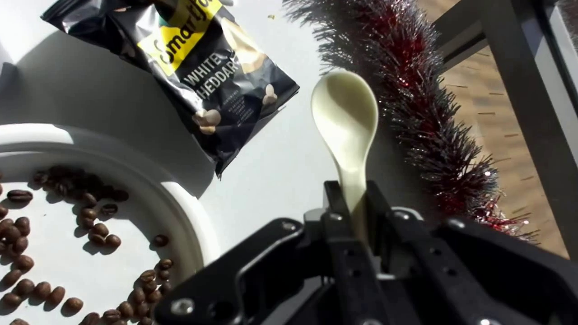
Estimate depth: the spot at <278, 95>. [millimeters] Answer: around 277 millimeters
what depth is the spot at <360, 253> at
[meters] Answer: around 0.098 meters
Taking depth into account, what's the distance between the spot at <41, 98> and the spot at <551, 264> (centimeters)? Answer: around 30.4 centimeters
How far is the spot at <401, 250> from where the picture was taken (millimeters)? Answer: around 109 millimeters
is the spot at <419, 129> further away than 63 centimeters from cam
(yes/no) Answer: no
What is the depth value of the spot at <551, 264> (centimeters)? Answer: around 9.7 centimeters
